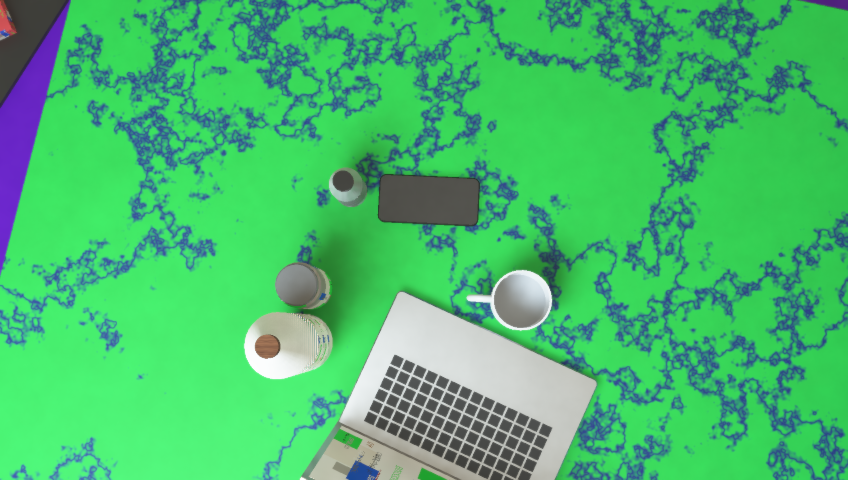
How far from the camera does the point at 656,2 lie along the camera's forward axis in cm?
161.8

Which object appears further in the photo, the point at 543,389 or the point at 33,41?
the point at 33,41

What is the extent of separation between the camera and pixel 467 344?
5.161 feet

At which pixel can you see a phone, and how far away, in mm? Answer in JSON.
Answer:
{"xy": [428, 200], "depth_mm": 1597}

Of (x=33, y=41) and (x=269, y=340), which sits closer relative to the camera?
(x=269, y=340)

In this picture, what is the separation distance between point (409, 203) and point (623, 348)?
396 mm

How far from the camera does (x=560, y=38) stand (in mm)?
1619

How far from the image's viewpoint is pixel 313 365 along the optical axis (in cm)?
147.1

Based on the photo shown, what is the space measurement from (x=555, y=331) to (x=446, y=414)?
0.21 meters

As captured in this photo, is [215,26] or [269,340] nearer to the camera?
[269,340]

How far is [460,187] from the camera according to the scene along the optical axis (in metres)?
1.60

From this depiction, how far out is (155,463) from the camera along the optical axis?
1.59 metres

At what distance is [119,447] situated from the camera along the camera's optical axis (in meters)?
1.59

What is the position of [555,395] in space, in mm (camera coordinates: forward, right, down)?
(1562, 199, 235)

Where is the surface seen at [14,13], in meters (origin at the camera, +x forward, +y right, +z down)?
(2.324, -0.921, -0.510)

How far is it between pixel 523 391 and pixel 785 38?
682 millimetres

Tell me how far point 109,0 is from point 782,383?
120.8 cm

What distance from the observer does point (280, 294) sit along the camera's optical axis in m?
1.45

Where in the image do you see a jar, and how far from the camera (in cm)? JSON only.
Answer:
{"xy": [303, 286], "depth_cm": 144.8}
